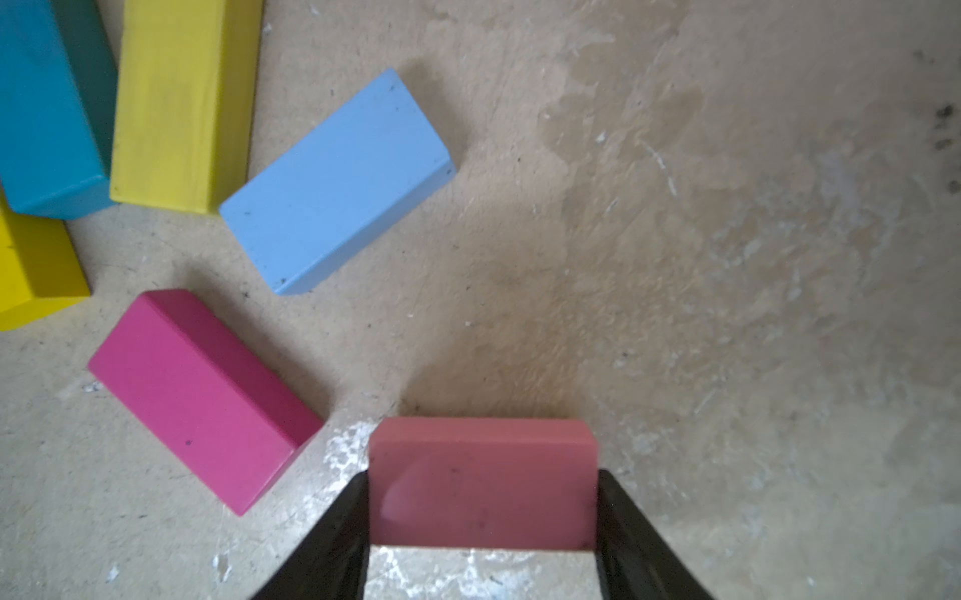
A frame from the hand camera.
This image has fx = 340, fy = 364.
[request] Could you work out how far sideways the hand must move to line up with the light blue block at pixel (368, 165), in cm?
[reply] It's 3.1 centimeters to the left.
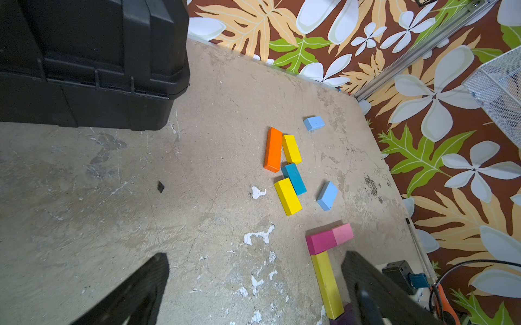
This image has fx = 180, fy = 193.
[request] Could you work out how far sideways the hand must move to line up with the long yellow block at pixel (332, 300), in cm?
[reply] It's 11.9 centimeters to the right.
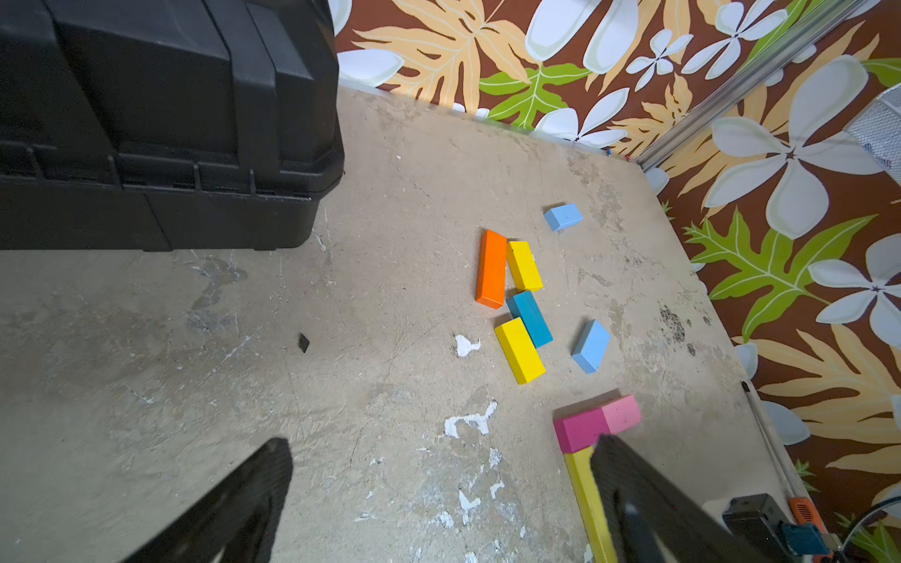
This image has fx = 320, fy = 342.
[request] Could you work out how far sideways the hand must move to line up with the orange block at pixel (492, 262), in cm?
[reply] It's 5.2 centimeters to the right.
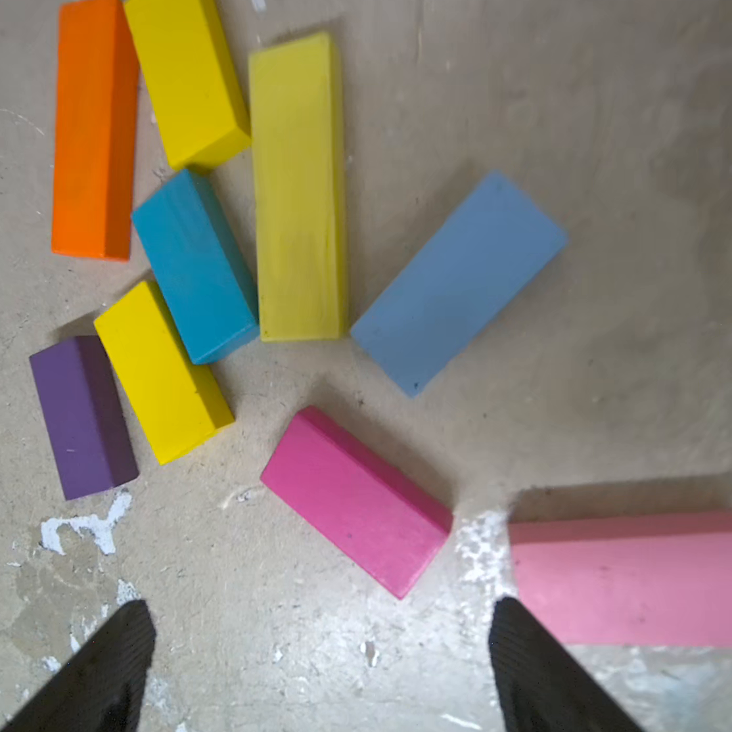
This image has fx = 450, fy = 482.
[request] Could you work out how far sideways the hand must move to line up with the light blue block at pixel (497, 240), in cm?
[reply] It's 5.0 centimeters to the right.
